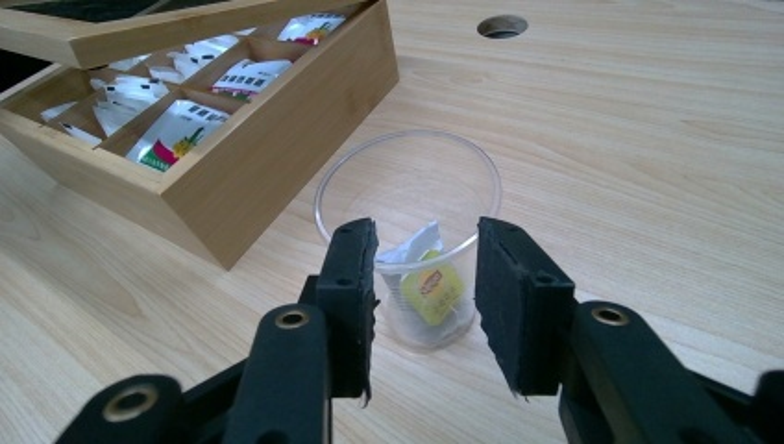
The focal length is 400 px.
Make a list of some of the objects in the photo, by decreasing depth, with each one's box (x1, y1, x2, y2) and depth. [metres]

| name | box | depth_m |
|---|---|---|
| white tea packet | [107, 54, 150, 72] | 0.345 |
| white tea packet | [277, 13, 346, 46] | 0.315 |
| white tea packet | [211, 59, 292, 100] | 0.282 |
| white tea packet | [126, 100, 229, 172] | 0.258 |
| wooden tea box | [0, 0, 398, 268] | 0.241 |
| clear plastic cup | [314, 130, 501, 352] | 0.186 |
| yellow tea bag | [401, 250, 464, 326] | 0.151 |

